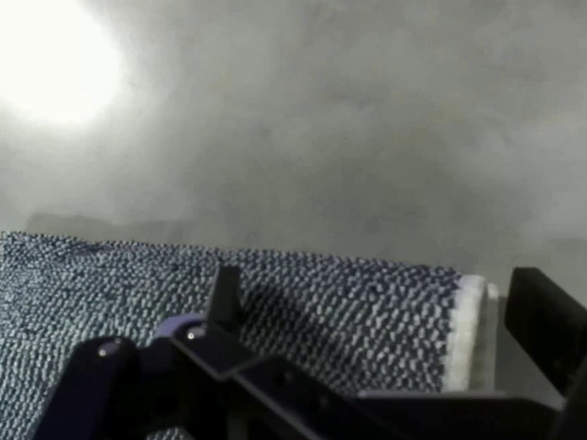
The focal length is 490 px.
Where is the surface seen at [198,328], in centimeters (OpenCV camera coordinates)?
(-2.2, 2.5, 11.5)

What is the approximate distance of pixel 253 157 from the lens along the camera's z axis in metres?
0.223

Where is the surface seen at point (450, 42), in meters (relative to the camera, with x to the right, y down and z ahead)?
(0.066, -0.074, 0.209)

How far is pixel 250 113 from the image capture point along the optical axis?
0.743 ft

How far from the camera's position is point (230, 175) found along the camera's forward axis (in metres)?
0.225

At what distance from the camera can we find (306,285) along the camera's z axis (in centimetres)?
16.5

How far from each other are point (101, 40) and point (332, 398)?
0.758ft

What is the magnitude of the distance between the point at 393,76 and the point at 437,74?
18mm

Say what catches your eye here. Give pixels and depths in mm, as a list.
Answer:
- towel (353,308): 157 mm

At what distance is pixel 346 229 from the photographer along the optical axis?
0.209 m

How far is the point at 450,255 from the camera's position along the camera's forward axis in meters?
0.198

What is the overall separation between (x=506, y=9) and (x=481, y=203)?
8.1cm

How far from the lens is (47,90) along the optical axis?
256 millimetres

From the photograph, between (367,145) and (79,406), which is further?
(367,145)

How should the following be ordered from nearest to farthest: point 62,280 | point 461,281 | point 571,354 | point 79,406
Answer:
point 79,406 → point 571,354 → point 461,281 → point 62,280

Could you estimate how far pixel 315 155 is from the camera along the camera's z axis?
21.7 centimetres

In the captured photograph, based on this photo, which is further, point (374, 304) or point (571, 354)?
point (374, 304)

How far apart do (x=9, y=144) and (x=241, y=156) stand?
13.0cm
